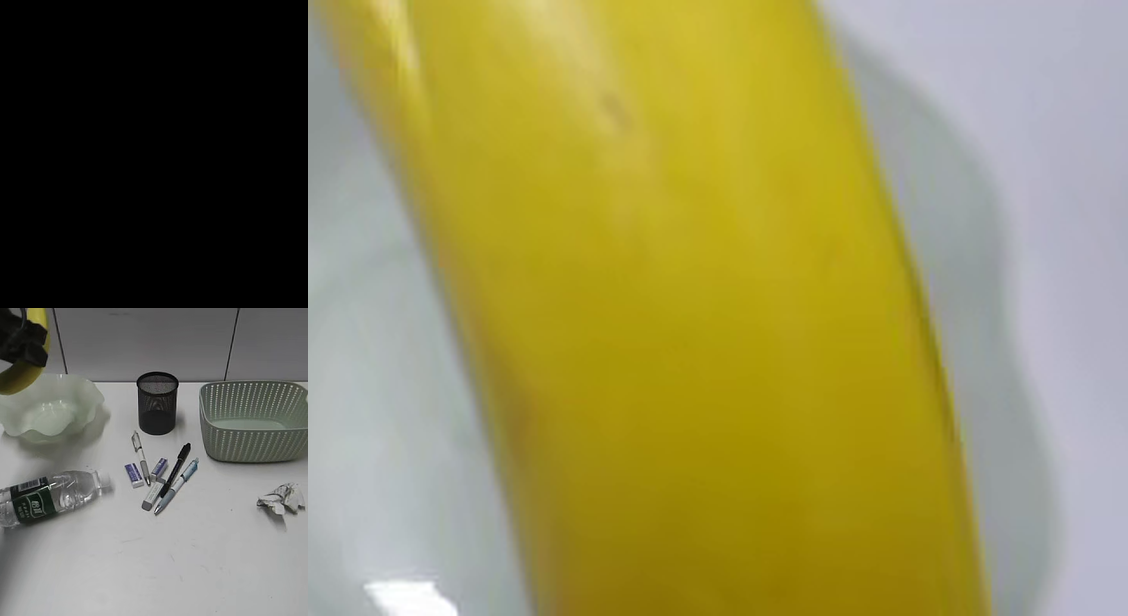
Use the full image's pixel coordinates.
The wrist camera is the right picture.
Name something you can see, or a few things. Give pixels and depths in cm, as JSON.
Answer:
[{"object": "banana", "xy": [647, 387], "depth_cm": 9.1}]

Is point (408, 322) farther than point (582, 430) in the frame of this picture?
Yes

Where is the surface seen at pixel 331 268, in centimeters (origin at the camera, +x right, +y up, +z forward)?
(-8.1, 0.8, 32.0)

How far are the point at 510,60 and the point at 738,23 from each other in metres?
0.014

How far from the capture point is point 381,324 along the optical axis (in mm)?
317

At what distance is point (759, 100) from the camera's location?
9.2 centimetres

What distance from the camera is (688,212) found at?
90mm

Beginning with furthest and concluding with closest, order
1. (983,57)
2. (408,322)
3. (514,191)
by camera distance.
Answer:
1. (983,57)
2. (408,322)
3. (514,191)

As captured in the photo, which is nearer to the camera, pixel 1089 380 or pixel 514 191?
pixel 514 191

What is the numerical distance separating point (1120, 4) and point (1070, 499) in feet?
0.402

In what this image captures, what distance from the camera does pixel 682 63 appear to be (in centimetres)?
9.0

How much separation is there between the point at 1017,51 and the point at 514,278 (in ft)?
0.926

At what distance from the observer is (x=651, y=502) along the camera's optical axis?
0.093 m

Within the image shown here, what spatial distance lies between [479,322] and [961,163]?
0.261 metres

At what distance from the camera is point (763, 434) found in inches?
3.60

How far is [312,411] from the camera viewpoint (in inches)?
12.17

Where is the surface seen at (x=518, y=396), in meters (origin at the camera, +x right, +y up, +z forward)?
(-0.013, -0.006, 0.096)

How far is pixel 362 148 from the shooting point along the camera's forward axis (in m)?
0.331
